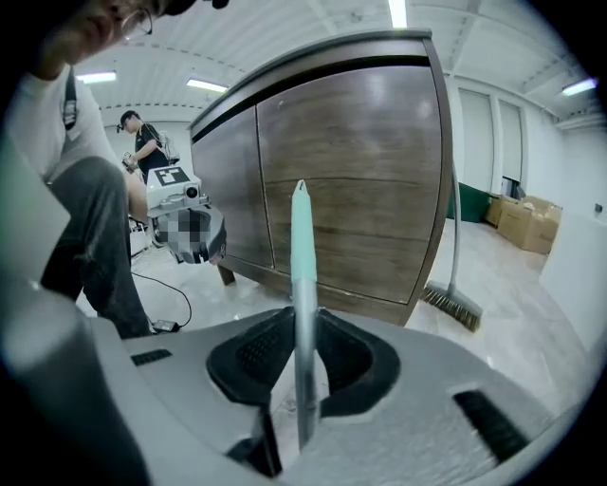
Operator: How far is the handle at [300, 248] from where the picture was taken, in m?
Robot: 0.120 meters
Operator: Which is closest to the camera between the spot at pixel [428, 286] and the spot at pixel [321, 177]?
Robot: The spot at pixel [321, 177]
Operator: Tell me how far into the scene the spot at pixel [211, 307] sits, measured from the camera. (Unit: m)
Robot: 0.539 meters
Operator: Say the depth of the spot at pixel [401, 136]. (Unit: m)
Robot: 0.173 meters
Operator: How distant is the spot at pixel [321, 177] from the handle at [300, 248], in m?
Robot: 0.195 meters
